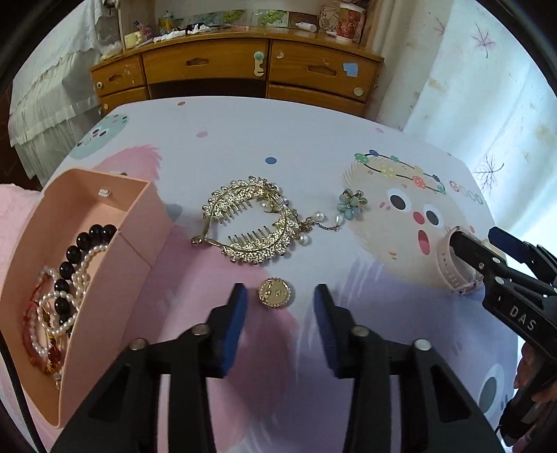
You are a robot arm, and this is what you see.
Distance from camera: which is greater, the blue flower earring or the small round gold brooch? Format: JSON
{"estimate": "blue flower earring"}

What would you say the width of the small round gold brooch is in mm? No need to be exact. Format: JSON
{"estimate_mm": 20}

how far away is the gold hair comb from the camera in this shot
Measure in mm. No need to be exact. Format: JSON
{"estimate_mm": 154}

I'd like the distance from the camera to the pink box. Measure in mm. No need to be exact. Format: JSON
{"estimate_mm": 106}

